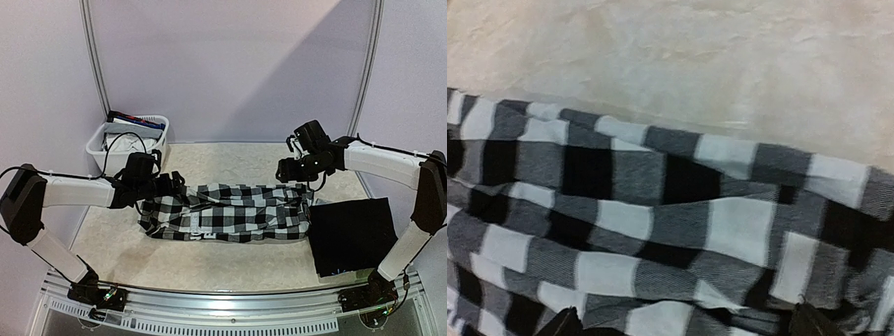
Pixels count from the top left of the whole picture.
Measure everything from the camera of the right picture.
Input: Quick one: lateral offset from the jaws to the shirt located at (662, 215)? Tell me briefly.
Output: Looks like 1.4cm to the left.
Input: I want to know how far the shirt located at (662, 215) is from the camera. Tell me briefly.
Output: Close to 22.0cm.
